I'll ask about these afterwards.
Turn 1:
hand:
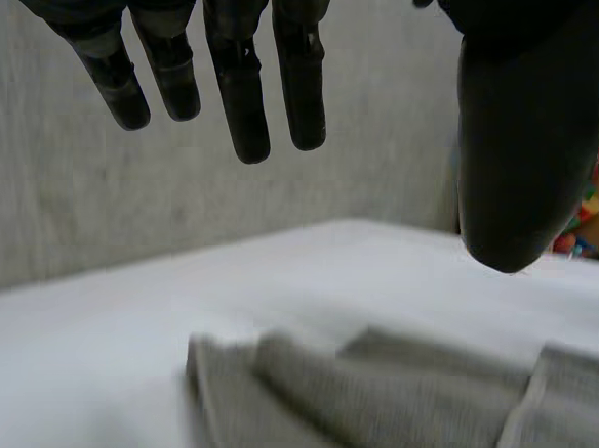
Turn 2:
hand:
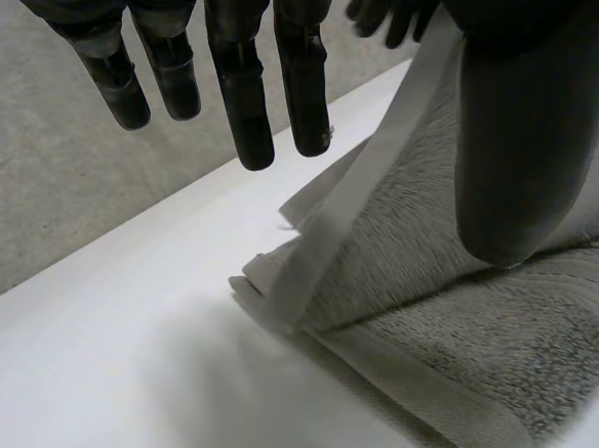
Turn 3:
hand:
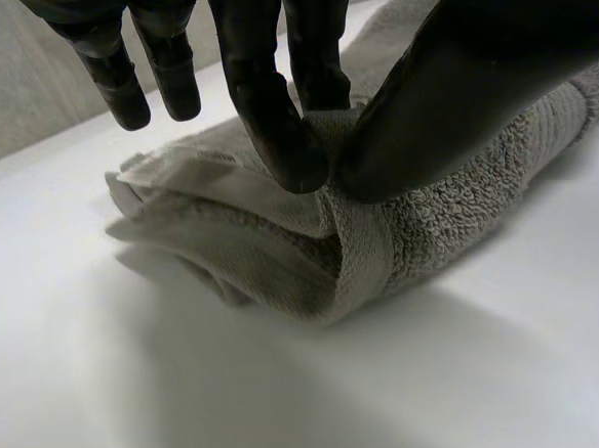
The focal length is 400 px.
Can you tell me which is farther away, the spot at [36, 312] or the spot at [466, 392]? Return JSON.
{"estimate": "spot at [36, 312]"}
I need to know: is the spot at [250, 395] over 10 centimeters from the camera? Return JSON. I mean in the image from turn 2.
{"estimate": true}
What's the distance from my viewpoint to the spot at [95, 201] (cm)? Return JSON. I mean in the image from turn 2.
{"estimate_cm": 58.4}
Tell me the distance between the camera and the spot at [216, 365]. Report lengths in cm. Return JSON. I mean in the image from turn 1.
{"estimate_cm": 30.0}
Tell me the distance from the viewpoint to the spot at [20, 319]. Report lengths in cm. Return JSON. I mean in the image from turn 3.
{"estimate_cm": 20.2}
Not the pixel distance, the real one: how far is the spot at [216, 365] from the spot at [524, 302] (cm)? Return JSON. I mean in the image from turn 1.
{"estimate_cm": 38.1}
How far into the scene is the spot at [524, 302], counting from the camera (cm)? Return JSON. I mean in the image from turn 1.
{"estimate_cm": 48.1}
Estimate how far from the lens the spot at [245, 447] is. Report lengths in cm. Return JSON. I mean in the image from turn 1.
{"estimate_cm": 22.9}
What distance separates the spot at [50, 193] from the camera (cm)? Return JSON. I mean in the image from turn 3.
{"estimate_cm": 33.8}
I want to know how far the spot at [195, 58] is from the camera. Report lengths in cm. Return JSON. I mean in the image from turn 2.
{"estimate_cm": 64.4}
